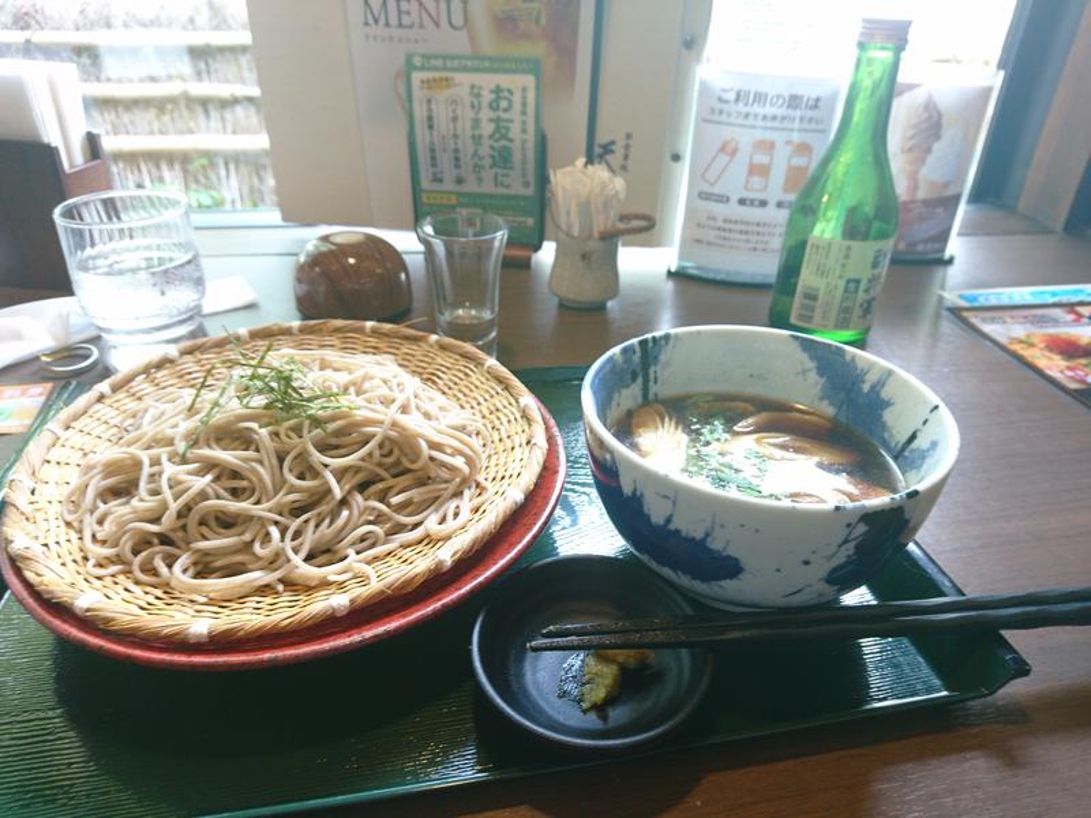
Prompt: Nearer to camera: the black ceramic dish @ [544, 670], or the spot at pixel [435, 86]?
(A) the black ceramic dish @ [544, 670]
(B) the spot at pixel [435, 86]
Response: (A)

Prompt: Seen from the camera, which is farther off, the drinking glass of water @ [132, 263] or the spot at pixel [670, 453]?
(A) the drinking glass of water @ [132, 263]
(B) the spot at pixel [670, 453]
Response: (A)

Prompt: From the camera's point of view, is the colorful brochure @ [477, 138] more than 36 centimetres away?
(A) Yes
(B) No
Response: (A)

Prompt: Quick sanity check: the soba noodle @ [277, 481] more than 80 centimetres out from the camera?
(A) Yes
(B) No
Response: (B)

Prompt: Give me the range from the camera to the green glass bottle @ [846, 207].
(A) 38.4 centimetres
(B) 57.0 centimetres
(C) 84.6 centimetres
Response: (B)

